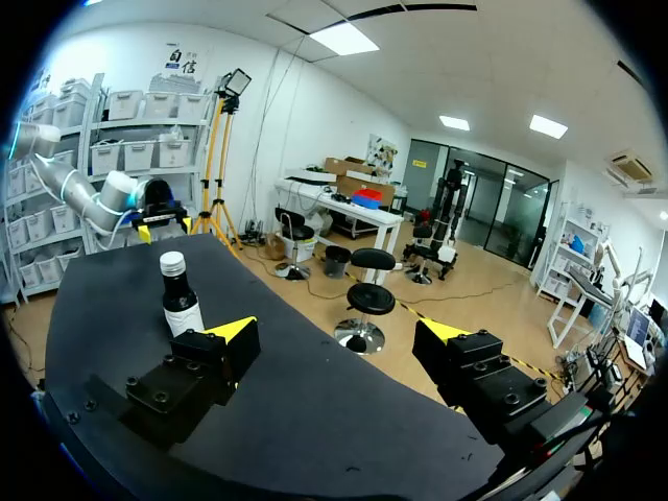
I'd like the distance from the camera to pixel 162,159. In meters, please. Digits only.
1.18
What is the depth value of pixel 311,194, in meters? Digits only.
2.12
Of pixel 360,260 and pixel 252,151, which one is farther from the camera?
pixel 252,151
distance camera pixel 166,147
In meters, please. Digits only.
1.16
